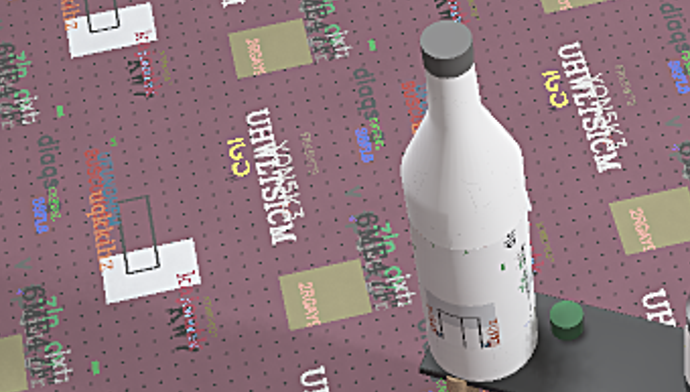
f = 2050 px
Q: Please tell me the depth of the cap at (567,319) as seen from the camera. (in cm)
A: 139 cm
Q: Give the depth of the spot at pixel (378,348) relative to the camera. (in cm)
A: 159 cm
Q: What distance separates the spot at pixel (548,254) from the camera? (in cm)
A: 162 cm
Q: I want to know how far the spot at pixel (595,388) is from the cap at (567,319). (in cm)
A: 5 cm
Q: depth from camera for the spot at pixel (660,390)
(in cm)
A: 137 cm
Q: dist the spot at pixel (88,238) to the spot at pixel (437,112)? (in cm)
A: 55 cm
